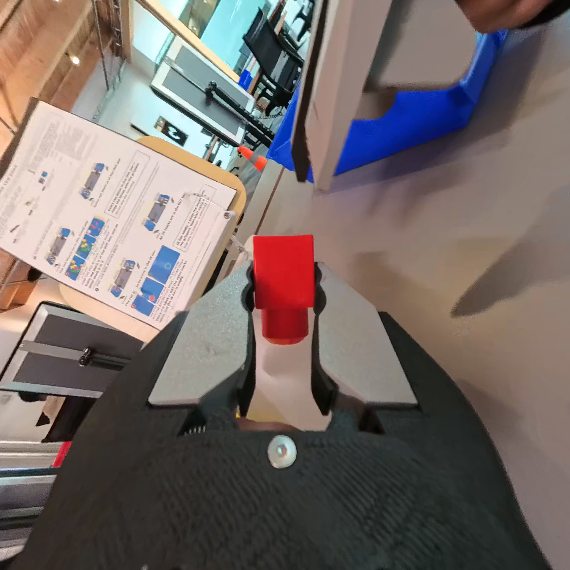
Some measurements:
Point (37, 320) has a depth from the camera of 660mm.
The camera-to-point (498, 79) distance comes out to 235mm.
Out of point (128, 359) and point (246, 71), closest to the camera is point (128, 359).
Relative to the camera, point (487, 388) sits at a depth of 156mm.
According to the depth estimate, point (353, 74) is 85mm from the camera.
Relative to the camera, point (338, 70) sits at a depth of 85mm.
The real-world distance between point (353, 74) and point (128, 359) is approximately 938mm.
